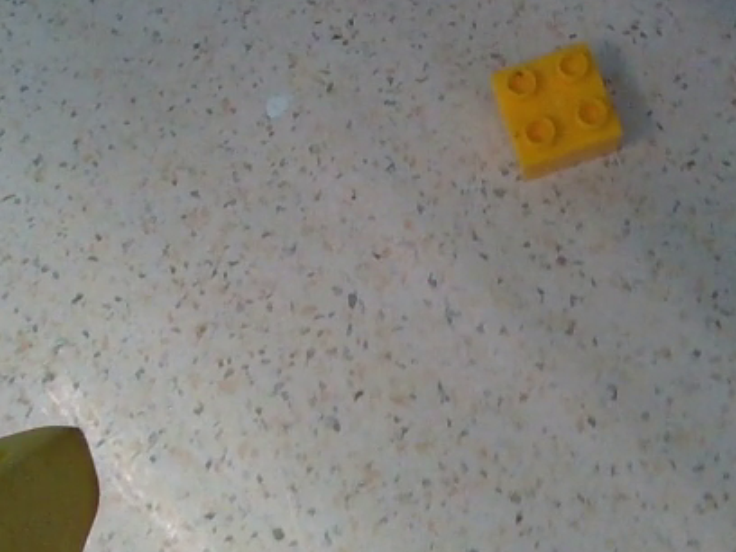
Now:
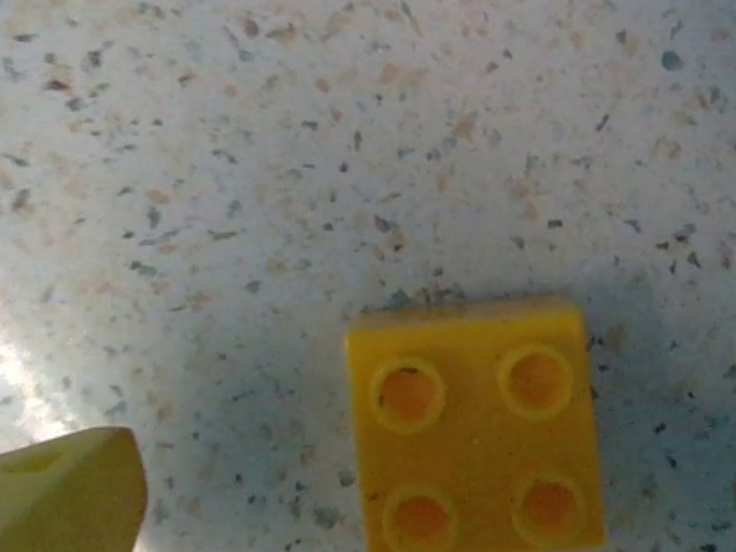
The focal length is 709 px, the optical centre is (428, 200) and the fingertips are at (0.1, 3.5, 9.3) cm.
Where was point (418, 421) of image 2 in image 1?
[527, 89]
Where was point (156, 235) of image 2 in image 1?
[392, 87]
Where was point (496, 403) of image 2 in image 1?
[558, 79]
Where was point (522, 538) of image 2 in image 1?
[583, 129]
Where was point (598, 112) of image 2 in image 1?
out of view
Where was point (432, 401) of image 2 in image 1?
[531, 83]
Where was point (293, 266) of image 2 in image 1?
[458, 84]
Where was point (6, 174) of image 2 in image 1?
[321, 78]
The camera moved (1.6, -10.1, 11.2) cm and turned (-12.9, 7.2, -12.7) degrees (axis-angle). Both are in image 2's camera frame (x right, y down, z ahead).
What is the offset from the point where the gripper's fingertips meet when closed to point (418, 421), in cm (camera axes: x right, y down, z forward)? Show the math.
Same point in image 1: (527, 89)
Lens distortion: small
Without the rotation = (527, 89) rotated by (12.9, -7.2, 12.7) degrees = (482, -63)
Disparity in y = -63 - 421 = -484 px
Pixels from centre = -63 - 200 = -263 px
Depth = (focal length · move down - pixels from centre · move ahead) / disparity = (709 · (-10.1) - (-263) · 11.2) / (-484) = (-7160.9 - (-2945.6)) / (-484) = -4215.3 / (-484) = 8.7 cm
Right of the camera = (x - centre x) · depth / focal length = (418 - 428) · 8.7 / 709 = -0.1 cm
Down from the camera = (y - centre y) · depth / focal length = (421 - 200) · 8.7 / 709 = 2.7 cm
Offset = (right, down, depth) - fingertips = (-0.1, 2.7, 8.7) - (0.1, 3.5, 9.3) = (-0.2, -0.8, -0.6) cm
Between the fingers? yes
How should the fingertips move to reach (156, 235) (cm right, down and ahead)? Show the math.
Same point in image 1: (392, 87)
Lens distortion: small
Without the rotation = (392, 87) rotated by (12.9, -7.2, 12.7) degrees = (343, -103)
Disparity in y = -103 - 235 = -338 px
Pixels from centre = -103 - 200 = -303 px
Depth = (focal length · move down - pixels from centre · move ahead) / disparity = (709 · (-10.1) - (-303) · 11.2) / (-338) = (-7160.9 - (-3393.6)) / (-338) = -3767.3 / (-338) = 11.1 cm
Right of the camera = (x - centre x) · depth / focal length = (156 - 428) · 11.1 / 709 = -4.3 cm
Down from the camera = (y - centre y) · depth / focal length = (235 - 200) · 11.1 / 709 = 0.5 cm
Offset = (right, down, depth) - fingertips = (-4.3, 0.5, 11.1) - (0.1, 3.5, 9.3) = (-4.4, -3.0, 1.8) cm
Between the fingers? no
